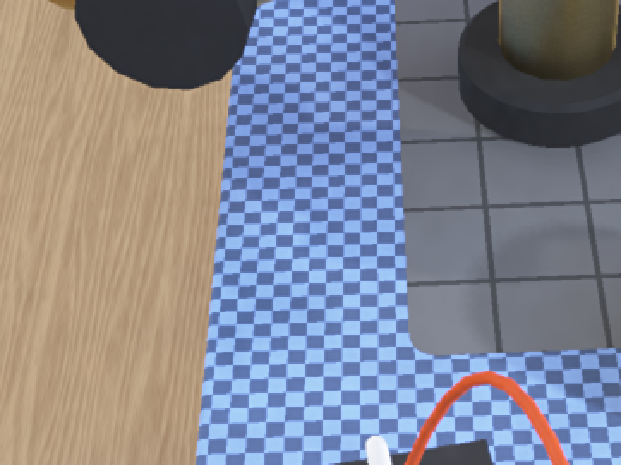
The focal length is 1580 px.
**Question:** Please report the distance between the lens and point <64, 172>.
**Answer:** 2372 millimetres

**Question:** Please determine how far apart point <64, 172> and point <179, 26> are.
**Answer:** 1567 millimetres

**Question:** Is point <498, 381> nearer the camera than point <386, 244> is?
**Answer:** yep

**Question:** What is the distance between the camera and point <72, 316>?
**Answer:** 2165 millimetres

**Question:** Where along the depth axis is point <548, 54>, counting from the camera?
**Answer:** 932 millimetres

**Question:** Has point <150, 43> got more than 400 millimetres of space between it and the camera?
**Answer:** yep

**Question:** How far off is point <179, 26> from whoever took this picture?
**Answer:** 834 millimetres

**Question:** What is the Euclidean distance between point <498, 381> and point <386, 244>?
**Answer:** 372 millimetres

